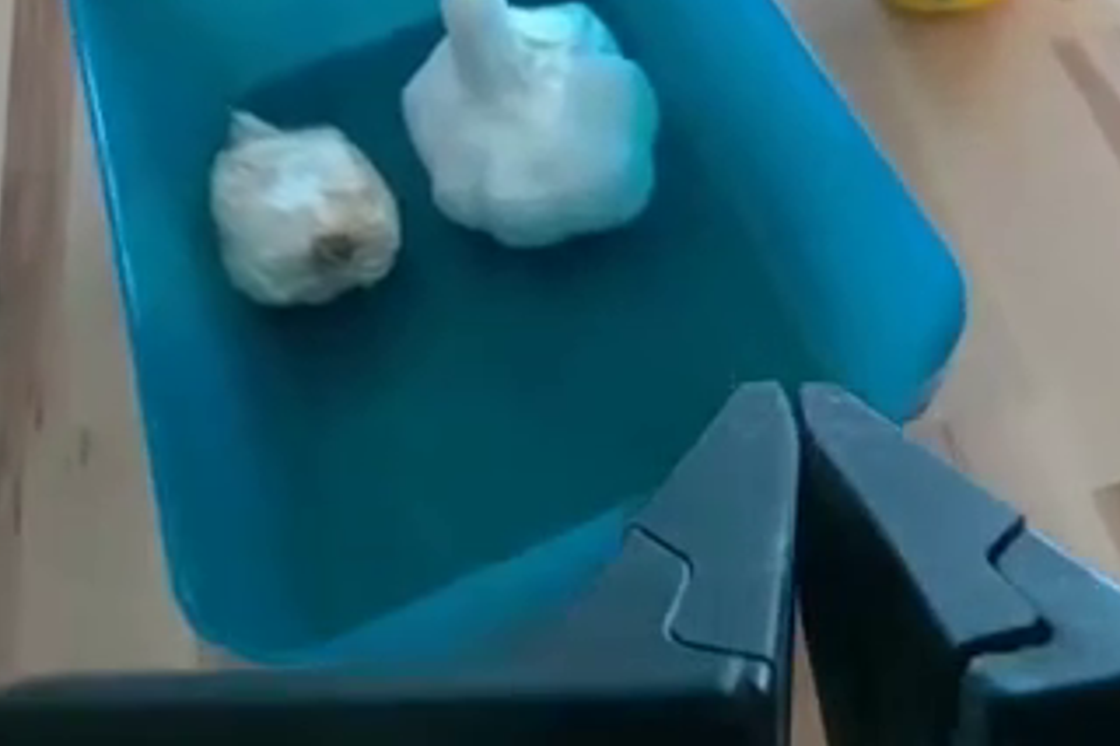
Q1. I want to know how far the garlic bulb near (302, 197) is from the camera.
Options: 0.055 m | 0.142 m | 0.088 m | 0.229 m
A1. 0.229 m

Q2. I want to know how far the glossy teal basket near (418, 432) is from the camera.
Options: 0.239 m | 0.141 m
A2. 0.239 m

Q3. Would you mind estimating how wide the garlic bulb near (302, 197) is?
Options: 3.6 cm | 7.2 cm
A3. 3.6 cm

